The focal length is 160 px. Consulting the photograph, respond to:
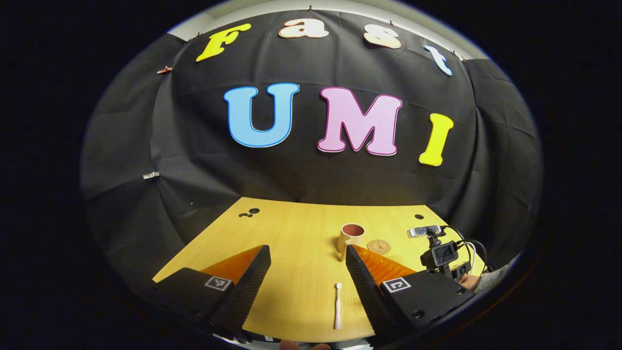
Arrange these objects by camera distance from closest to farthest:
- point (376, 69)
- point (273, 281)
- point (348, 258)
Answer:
point (348, 258), point (273, 281), point (376, 69)

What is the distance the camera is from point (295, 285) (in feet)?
1.019

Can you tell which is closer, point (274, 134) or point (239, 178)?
point (274, 134)

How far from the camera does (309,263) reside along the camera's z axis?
15.72 inches

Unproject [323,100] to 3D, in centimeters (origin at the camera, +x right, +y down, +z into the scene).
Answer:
(5.3, -35.8, 56.0)

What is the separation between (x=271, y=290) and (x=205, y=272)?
0.314 m

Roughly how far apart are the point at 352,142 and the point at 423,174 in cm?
44.1

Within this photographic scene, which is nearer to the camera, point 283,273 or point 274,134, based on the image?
point 283,273

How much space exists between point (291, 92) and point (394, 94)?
450 mm

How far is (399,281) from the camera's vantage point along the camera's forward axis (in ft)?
0.214

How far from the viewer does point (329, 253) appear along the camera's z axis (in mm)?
449

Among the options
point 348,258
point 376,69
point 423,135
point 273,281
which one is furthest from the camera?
point 423,135

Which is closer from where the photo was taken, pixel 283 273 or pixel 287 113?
pixel 283 273

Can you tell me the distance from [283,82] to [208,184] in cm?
66.3

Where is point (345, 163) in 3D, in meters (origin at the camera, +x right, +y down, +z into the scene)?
(0.154, -0.073, 0.665)

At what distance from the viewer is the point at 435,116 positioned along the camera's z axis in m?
0.525

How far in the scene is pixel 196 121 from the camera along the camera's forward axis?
587 mm

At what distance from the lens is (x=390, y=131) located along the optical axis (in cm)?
58.5

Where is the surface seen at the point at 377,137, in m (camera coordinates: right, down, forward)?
(0.288, -0.200, 0.602)

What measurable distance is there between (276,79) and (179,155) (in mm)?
633

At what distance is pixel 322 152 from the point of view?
2.132ft

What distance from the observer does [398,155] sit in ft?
2.070

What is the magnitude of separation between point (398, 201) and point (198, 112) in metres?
1.174
